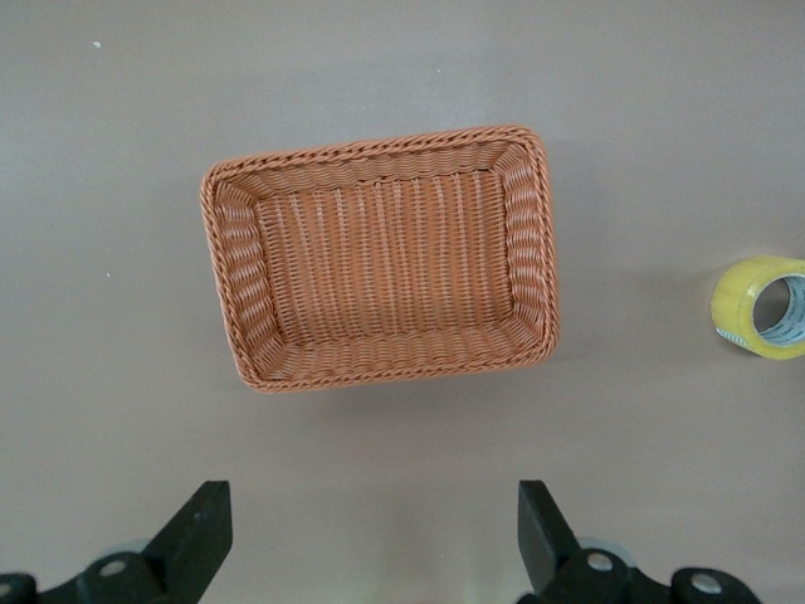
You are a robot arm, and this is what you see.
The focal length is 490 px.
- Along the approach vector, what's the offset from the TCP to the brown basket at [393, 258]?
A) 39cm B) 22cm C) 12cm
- A)
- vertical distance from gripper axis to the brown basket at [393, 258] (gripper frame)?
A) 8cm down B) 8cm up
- B)
